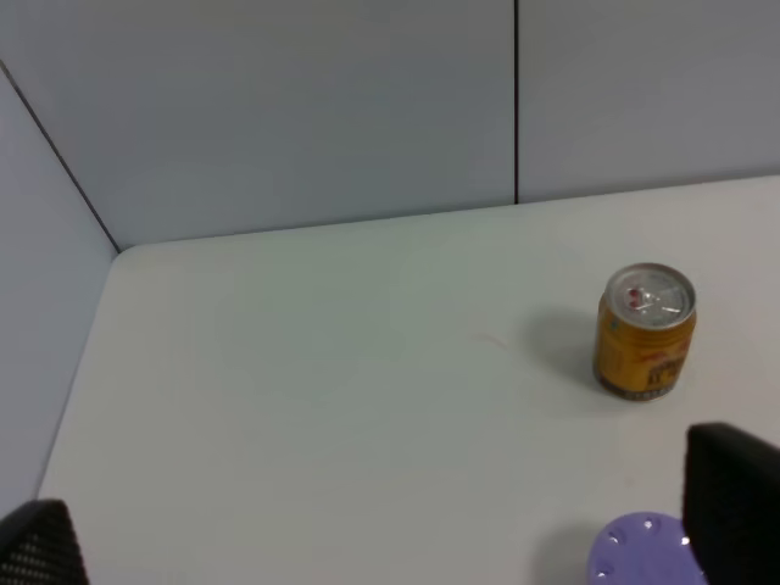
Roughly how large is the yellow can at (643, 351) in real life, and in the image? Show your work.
Physical size ≈ 10.7 cm
Opposite edges: (639, 400), (651, 263)
Apparent size = √((651 - 639)² + (400 - 263)²) = 138 px
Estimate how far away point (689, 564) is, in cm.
43.3
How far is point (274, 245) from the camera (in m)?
0.725
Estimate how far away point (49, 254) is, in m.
0.640
